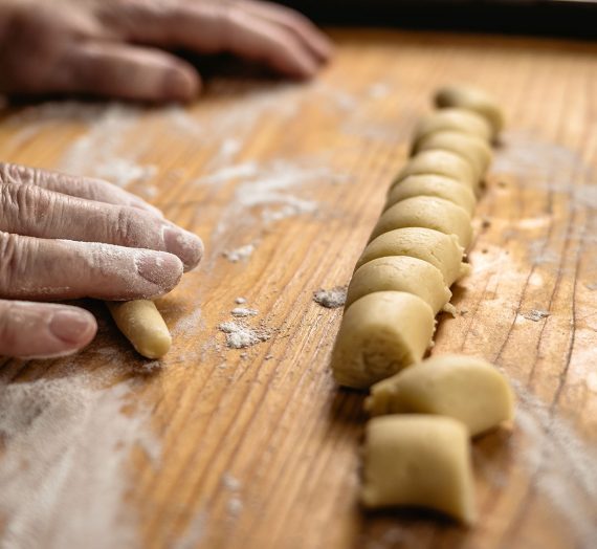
distance camera the point at x=198, y=189 42.1cm
distance camera the pale yellow dough at pixel x=447, y=392 29.6cm
distance camera the point at x=110, y=391 31.9cm
distance camera the point at x=44, y=283 32.7cm
distance camera the point at x=474, y=431 29.8cm
What's the 3D distance the point at x=474, y=431 to the pale yellow dough at pixel x=447, y=392? 1.2cm
